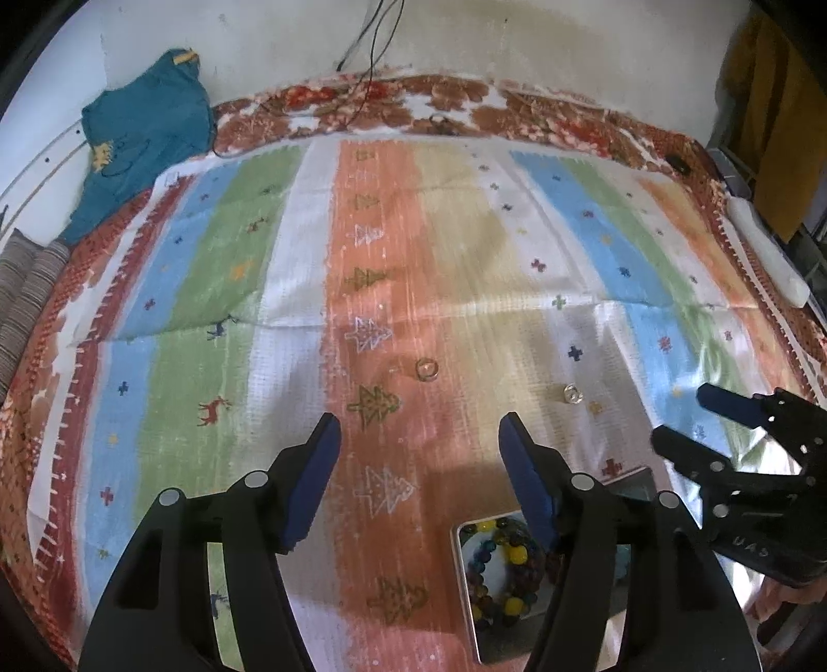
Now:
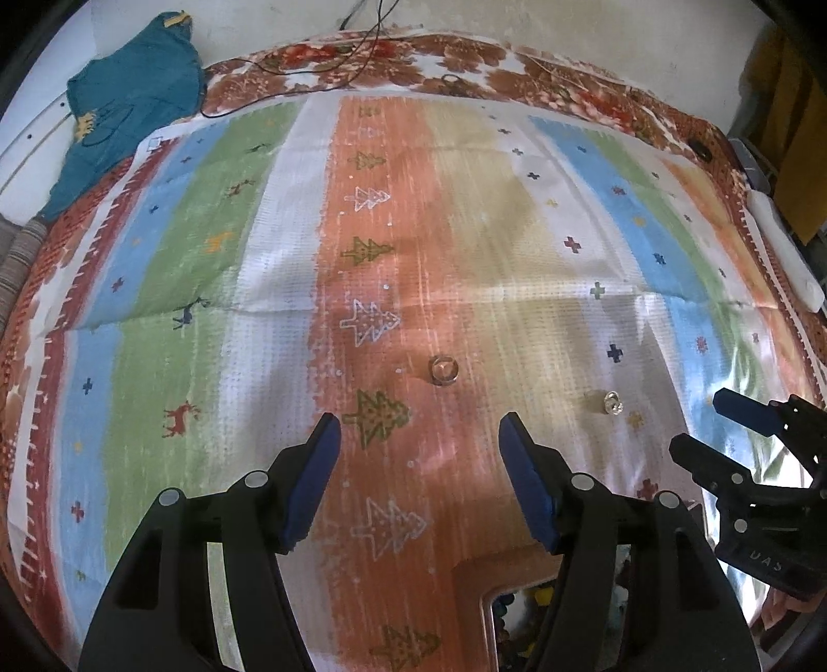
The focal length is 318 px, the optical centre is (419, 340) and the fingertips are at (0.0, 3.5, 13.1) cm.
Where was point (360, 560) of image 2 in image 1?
[360, 518]
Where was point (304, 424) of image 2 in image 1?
[317, 412]
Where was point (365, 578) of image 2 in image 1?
[364, 534]
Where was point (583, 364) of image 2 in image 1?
[546, 363]
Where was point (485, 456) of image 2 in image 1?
[460, 436]
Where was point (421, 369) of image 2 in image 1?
[409, 369]
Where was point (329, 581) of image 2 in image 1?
[334, 535]
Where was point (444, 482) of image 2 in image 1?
[427, 455]
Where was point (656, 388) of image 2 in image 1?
[615, 381]
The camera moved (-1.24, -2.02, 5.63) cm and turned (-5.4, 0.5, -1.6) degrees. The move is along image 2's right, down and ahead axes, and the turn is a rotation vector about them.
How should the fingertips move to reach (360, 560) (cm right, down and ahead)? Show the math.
Same point in image 1: (360, 518)
Lens distortion: too large to triangulate
Estimated depth: about 14.2 cm
Right of the camera: about -3.2 cm
Down from the camera: about 12.1 cm
From the fingertips = (right, down, depth) - fingertips = (-3.2, 12.1, 14.2) - (0.0, 3.5, 13.1) = (-3.2, 8.6, 1.1) cm
Is that point where the fingertips would close? no
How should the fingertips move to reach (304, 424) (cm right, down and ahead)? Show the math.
Same point in image 1: (317, 412)
Lens distortion: small
Without the rotation = (317, 412) rotated by (5.4, -0.5, 1.6) degrees = (314, 378)
Parallax in y = 378 - 424 = -46 px
Pixels from centre = 378 - 340 = 38 px
Depth = (focal length * move down - pixels from centre * move ahead) / parallax = (318 * (-2.02) - 38 * 5.63) / (-46) = (-642.36 - 213.94) / (-46) = -856.3 / (-46) = 18.6 cm
Right of the camera: about -7.2 cm
Down from the camera: about 5.3 cm
From the fingertips = (right, down, depth) - fingertips = (-7.2, 5.3, 18.6) - (0.0, 3.5, 13.1) = (-7.2, 1.8, 5.5) cm
Is that point where the fingertips would close? no
